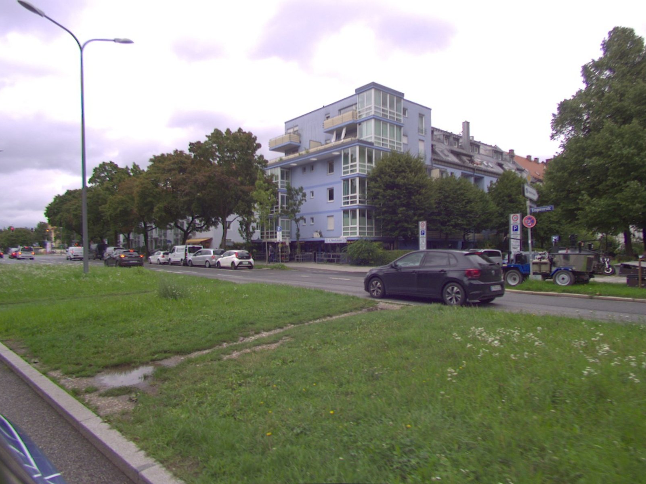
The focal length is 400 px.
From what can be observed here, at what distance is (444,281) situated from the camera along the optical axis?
9800mm

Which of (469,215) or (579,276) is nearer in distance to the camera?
(579,276)

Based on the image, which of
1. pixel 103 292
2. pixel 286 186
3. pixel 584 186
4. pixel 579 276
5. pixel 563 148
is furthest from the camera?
pixel 286 186

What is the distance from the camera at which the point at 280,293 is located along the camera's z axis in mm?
11342

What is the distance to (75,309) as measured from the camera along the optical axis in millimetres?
8124

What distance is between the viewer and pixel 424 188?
3472 centimetres

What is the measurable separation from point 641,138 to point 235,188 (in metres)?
35.2

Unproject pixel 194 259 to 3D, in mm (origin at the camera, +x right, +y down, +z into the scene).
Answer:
(-11261, 1503, 35791)

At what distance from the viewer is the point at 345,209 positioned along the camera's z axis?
120ft

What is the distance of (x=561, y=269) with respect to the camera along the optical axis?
13.8m

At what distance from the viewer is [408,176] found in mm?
33410

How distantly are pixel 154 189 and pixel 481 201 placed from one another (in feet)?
112

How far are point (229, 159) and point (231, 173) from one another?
51.4 inches

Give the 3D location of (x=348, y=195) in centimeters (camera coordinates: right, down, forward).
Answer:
(232, -416, 3645)

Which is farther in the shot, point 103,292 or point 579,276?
point 579,276

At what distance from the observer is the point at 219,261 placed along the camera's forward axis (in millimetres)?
32343

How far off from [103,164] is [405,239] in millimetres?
53433

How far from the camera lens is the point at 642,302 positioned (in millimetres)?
10788

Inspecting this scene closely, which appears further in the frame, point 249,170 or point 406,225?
point 249,170

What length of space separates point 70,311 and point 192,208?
32.7 metres

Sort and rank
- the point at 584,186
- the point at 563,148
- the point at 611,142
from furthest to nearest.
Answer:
the point at 563,148 → the point at 584,186 → the point at 611,142

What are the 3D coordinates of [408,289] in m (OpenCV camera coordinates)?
(2.28, 1.24, 10.67)

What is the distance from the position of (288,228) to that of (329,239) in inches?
361
